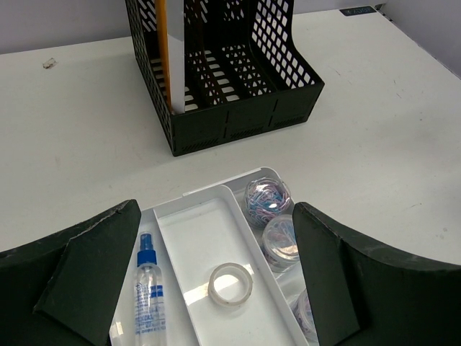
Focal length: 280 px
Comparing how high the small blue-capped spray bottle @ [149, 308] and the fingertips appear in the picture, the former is lower.
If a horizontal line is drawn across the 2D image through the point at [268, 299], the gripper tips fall above it.
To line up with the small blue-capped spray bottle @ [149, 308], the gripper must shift left.
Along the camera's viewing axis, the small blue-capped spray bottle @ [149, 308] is 30.7 cm out.
